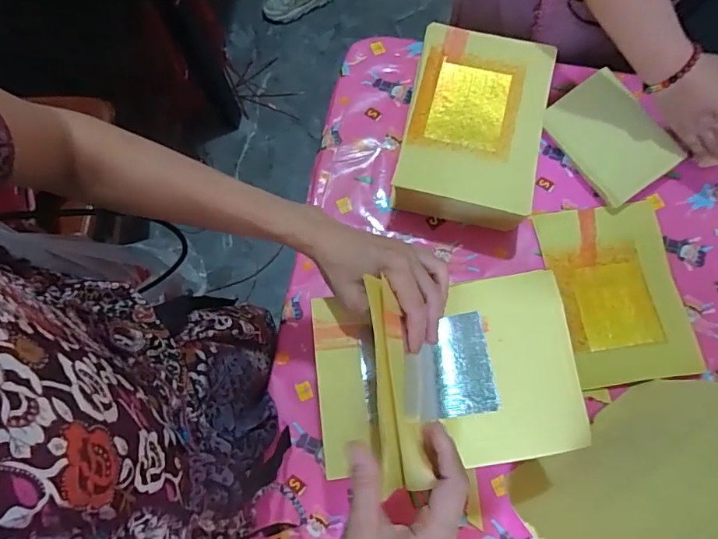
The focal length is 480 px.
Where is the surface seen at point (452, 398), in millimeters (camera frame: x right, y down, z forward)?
(86, 118, 439)

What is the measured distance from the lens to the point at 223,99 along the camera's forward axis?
1516mm

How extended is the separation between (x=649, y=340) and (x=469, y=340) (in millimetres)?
296

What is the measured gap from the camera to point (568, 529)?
430 mm

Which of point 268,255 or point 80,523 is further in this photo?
point 268,255

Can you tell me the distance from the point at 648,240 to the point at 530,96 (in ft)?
0.81

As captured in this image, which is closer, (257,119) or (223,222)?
(223,222)

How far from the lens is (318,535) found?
0.56 meters

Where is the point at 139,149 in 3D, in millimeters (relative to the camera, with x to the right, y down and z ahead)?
(-176, -96, 385)

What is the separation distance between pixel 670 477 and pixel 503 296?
197 mm

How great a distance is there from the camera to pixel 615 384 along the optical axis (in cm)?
58.3

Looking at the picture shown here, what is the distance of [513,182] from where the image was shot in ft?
1.86

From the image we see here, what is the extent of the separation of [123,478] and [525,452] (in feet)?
1.05

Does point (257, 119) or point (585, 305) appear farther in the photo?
point (257, 119)

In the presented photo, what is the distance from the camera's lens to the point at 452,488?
32.8 centimetres

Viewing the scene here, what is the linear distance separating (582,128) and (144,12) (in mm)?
1287

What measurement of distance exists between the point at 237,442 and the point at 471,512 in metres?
0.30

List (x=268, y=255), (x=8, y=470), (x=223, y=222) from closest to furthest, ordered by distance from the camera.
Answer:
(x=8, y=470) < (x=223, y=222) < (x=268, y=255)

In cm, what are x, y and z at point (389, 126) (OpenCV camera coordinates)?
(4.3, -20.1, 67.5)

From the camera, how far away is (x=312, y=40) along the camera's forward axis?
1605mm

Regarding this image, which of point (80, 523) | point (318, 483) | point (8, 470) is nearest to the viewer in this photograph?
point (8, 470)

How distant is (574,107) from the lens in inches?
25.41

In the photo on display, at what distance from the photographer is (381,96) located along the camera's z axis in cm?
69.0
